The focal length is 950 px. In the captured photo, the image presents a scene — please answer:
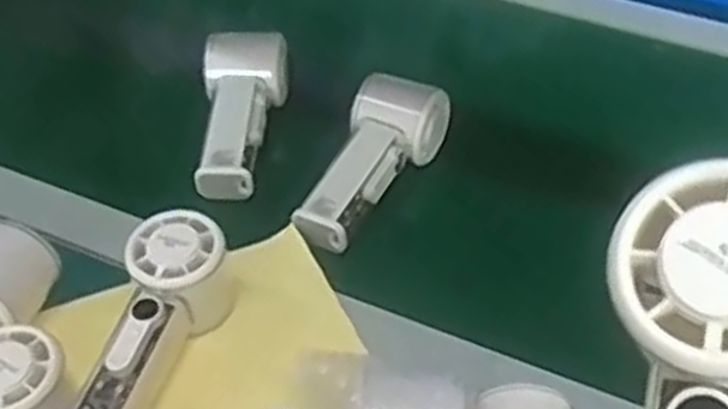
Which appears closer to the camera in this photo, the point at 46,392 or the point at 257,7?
the point at 46,392

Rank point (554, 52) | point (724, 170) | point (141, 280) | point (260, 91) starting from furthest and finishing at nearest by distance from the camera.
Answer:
point (554, 52), point (260, 91), point (141, 280), point (724, 170)

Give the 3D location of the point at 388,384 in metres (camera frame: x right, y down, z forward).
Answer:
(0.013, 0.094, 0.494)

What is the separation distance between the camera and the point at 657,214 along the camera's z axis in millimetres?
255

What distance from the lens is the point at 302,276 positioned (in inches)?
23.60

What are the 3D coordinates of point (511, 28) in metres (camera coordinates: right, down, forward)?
(0.163, -0.195, 1.053)

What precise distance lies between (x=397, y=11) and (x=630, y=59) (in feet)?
0.904

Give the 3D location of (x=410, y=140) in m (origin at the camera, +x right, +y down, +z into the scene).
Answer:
(0.033, -0.046, 0.685)

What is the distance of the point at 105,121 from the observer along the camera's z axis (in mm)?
1678

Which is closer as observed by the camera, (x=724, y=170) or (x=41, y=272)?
(x=724, y=170)

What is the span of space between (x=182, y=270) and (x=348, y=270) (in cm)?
15.4

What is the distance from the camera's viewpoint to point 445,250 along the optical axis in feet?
2.413

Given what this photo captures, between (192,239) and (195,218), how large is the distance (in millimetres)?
19

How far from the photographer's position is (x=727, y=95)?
110.7 cm

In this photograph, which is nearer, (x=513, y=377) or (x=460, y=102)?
(x=513, y=377)

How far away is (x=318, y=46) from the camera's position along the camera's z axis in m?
1.146

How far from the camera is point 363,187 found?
2.153ft

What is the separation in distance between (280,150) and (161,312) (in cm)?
61.8

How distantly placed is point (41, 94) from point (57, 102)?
0.040 meters

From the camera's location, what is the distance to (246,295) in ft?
1.957

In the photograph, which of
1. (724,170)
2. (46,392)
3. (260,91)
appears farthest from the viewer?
(260,91)

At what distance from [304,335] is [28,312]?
0.569 ft

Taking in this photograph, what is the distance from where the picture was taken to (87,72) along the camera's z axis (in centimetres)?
159.0
